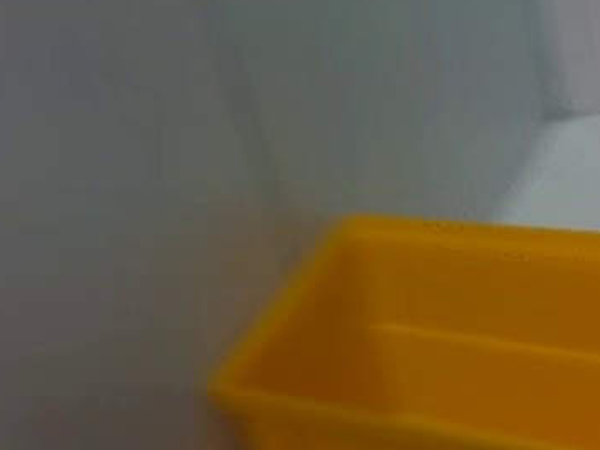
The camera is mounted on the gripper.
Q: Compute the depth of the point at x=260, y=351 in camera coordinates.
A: 46.8 centimeters
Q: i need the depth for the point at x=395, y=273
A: 49.6 centimeters
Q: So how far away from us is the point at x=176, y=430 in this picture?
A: 42.9 centimeters
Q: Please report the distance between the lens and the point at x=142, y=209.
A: 41.2 centimeters
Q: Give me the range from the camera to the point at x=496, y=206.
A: 71.9 centimeters
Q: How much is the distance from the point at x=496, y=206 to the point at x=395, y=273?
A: 24.3 centimeters
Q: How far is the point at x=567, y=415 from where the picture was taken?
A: 49.3 centimeters
